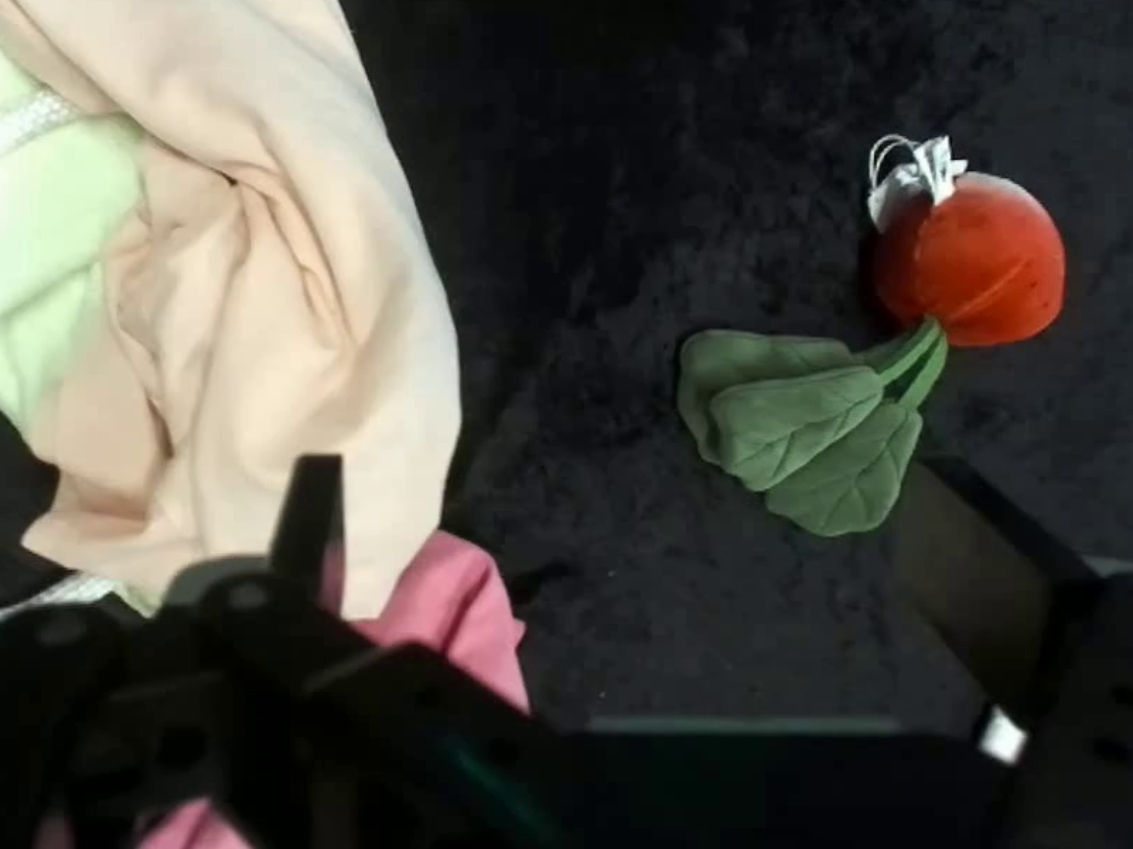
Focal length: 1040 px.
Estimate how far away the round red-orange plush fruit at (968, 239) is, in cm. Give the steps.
Actual span ≈ 7.7 cm
Edges: (968, 173), (968, 345)
Span in pixels = 345 − 173 = 172 px
Depth = focal length × actual span / span in pixels = 1040 × 7.7 / 172 = 46.6 cm
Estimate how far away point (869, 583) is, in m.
0.535
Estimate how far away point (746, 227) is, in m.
0.489
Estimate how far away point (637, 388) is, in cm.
48.7
